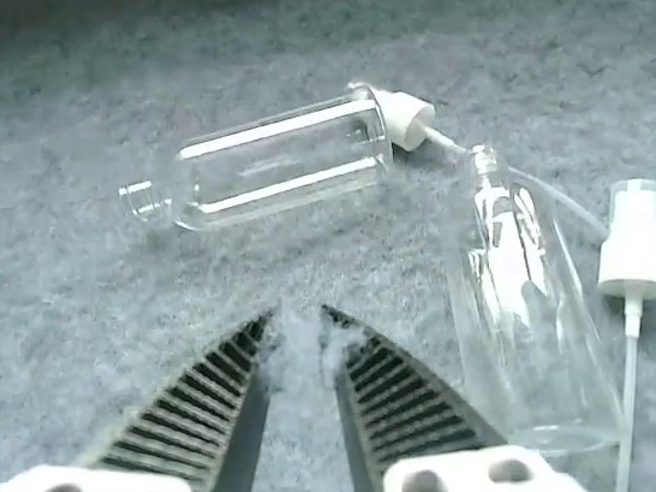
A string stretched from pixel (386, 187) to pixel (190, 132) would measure 4.2 inches.
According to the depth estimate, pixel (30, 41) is 13.3 inches from the camera.
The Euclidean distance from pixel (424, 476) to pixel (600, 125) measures 8.5 inches.
